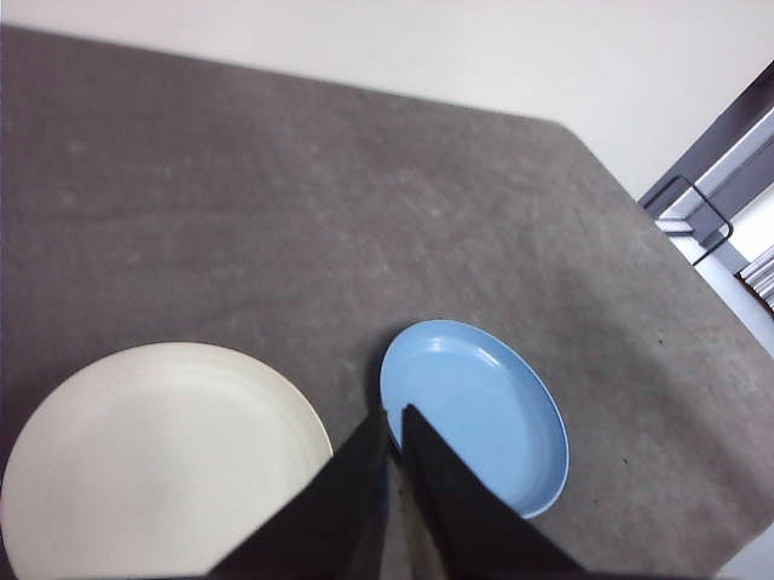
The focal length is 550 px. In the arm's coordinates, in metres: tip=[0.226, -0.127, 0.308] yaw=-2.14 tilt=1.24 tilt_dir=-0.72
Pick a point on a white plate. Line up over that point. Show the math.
White plate: at (173, 446)
Spot straight below the gripper: below the picture
Error right in the picture ≈ -0.050 m
Error up in the picture ≈ 0.145 m
Picture right, in the arm's axes = (cos(yaw), sin(yaw)) = (cos(-2.14), sin(-2.14)) = (-0.539, -0.842)
Picture up, in the arm's axes = (-sin(yaw), cos(yaw)) = (0.842, -0.539)
Move = error right * picture right + error up * picture up = -0.050 * (-0.539, -0.842) + 0.145 * (0.842, -0.539) = (0.149, -0.036) m
Target = tip + move = (0.226, -0.127) + (0.149, -0.036) = (0.375, -0.163) m
Distance to move = sqrt(0.149^2 + (-0.036)^2) = 0.153 m
Lined up before the move (within 0.02 m)? 0.153 >= 0.02, so no
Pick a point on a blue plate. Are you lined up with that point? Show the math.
Blue plate: at (481, 398)
Spot straight below the gripper: below the picture
Error right in the picture ≈ 0.212 m
Error up in the picture ≈ 0.265 m
Picture right, in the arm's axes = (cos(yaw), sin(yaw)) = (cos(-2.14), sin(-2.14)) = (-0.539, -0.842)
Picture up, in the arm's axes = (-sin(yaw), cos(yaw)) = (0.842, -0.539)
Move = error right * picture right + error up * picture up = 0.212 * (-0.539, -0.842) + 0.265 * (0.842, -0.539) = (0.109, -0.321) m
Target = tip + move = (0.226, -0.127) + (0.109, -0.321) = (0.335, -0.448) m
Distance to move = sqrt(0.109^2 + (-0.321)^2) = 0.339 m
Lined up (within 0.02 m)? 0.339 >= 0.02, so no
